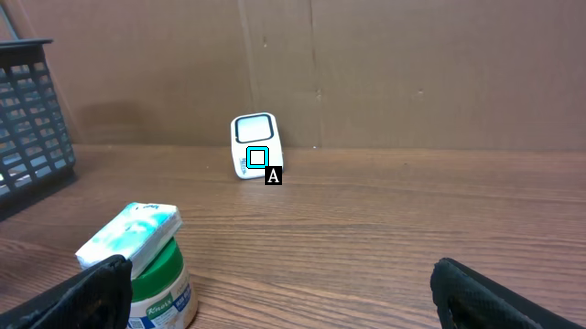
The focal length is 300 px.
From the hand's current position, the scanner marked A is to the left.
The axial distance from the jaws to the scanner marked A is 42.0 cm.
